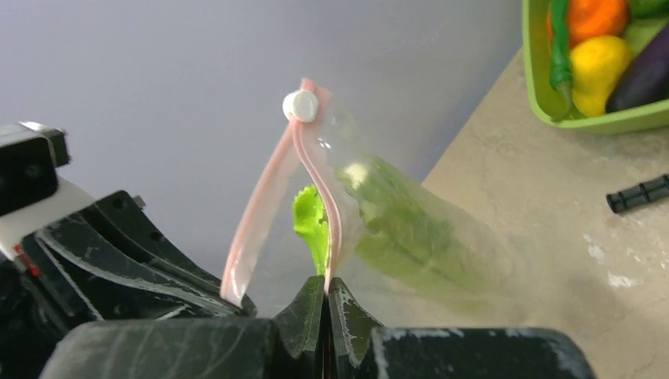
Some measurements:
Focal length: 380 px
* **the surface at (373, 31) camera range:** 53.7 centimeters
* **the surface at (48, 93) camera range:** 46.8 centimeters
* **the surface at (105, 184) camera range:** 54.9 centimeters
* **the surface at (548, 30) camera range:** 48.5 centimeters
* **the surface at (52, 154) camera range:** 21.9 centimeters
* **the surface at (400, 49) camera range:** 56.1 centimeters
